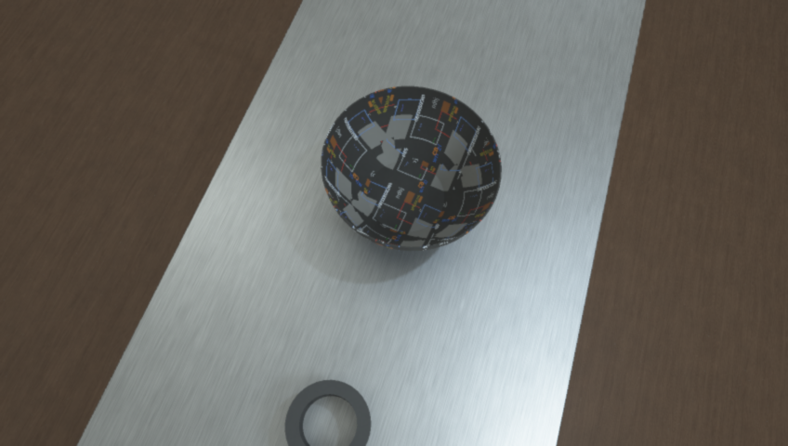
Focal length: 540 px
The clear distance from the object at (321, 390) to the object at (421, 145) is 19.2 cm.
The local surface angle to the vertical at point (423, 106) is 21 degrees.
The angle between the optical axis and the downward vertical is 21 degrees.
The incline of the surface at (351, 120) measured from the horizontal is 73 degrees.
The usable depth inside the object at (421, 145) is 11.8 cm.
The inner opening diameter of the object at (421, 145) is 25.5 cm.
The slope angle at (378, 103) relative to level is 74 degrees.
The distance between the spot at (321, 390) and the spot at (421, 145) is 41.4 cm.
